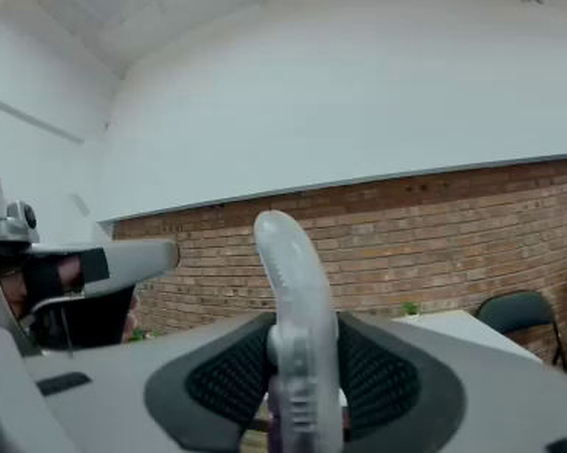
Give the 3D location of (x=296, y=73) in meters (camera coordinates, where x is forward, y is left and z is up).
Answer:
(1.079, -0.060, 0.869)

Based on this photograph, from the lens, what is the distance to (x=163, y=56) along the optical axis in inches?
62.46

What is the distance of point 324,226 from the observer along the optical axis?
109.7 cm

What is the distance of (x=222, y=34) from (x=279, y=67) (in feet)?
2.50

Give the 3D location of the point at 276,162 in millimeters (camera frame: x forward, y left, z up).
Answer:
(1067, 40, 319)

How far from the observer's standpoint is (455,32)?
2.495ft

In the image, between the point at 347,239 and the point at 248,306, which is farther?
the point at 248,306

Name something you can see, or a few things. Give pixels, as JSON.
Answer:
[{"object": "calculator", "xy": [293, 274]}]

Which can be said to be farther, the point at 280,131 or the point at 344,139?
the point at 280,131

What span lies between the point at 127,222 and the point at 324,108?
175.3cm

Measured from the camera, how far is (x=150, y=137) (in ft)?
4.78

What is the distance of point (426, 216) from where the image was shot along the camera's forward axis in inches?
36.26

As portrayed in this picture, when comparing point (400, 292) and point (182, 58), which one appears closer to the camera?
point (400, 292)

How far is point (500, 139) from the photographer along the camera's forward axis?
68.8 cm

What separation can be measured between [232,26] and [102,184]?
5.603 ft

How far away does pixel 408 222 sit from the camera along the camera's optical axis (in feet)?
3.12

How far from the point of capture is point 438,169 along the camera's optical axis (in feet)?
2.68

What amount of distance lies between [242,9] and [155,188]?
62.96 inches
